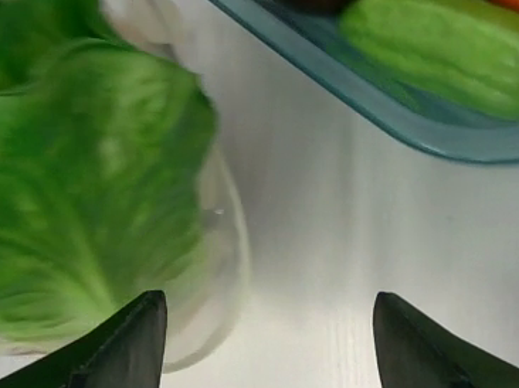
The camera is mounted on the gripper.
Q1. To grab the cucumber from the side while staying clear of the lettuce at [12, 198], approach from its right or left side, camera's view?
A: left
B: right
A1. B

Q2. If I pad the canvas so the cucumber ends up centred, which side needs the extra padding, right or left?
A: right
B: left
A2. A

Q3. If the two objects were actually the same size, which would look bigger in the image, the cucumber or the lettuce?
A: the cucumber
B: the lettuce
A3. B

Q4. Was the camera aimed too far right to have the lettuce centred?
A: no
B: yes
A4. B

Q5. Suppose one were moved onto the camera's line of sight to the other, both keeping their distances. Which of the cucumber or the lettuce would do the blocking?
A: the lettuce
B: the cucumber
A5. A

